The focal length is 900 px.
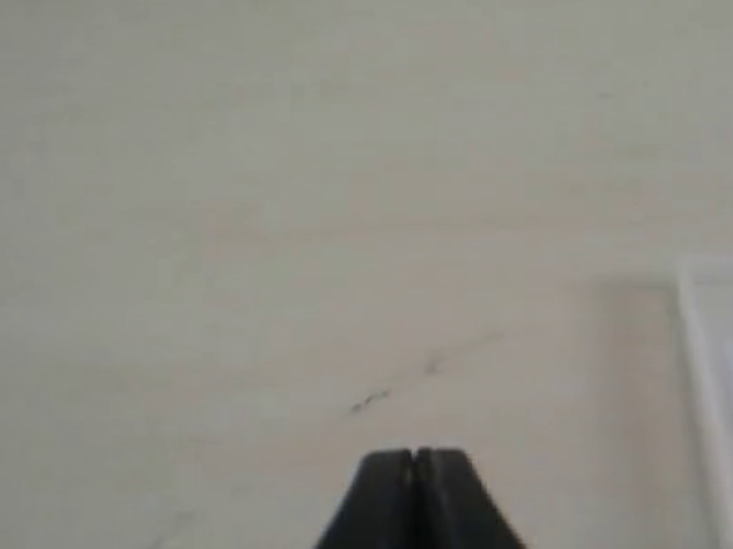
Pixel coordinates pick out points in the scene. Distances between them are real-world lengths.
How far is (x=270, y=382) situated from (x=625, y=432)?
121 millimetres

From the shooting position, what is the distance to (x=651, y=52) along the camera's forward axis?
36.2 cm

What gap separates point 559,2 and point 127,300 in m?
0.221

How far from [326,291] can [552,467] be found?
10.6 centimetres

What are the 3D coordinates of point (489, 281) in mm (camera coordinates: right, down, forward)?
(44, 3, 319)

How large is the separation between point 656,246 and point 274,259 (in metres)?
0.141

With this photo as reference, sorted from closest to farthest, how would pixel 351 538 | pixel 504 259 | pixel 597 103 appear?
1. pixel 351 538
2. pixel 504 259
3. pixel 597 103

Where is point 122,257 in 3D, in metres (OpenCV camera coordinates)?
(-0.097, -0.007, 0.367)

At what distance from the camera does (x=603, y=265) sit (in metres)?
0.312

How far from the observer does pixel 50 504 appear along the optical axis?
1.018 ft

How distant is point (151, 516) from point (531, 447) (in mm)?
125

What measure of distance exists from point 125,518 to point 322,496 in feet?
0.217

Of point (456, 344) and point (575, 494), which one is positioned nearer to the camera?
point (575, 494)

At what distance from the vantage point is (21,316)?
0.361 meters

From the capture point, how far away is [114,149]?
404mm

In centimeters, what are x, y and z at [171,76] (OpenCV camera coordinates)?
(-9.0, -9.2, 42.4)

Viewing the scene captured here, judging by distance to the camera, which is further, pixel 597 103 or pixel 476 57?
pixel 476 57

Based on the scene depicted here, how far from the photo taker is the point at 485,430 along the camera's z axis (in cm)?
28.8

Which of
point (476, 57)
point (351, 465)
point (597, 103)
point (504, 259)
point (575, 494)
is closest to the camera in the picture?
point (575, 494)

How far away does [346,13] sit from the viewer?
1.381 feet

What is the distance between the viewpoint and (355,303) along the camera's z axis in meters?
0.327

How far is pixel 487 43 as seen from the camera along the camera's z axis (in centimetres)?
38.8

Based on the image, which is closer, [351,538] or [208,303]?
[351,538]
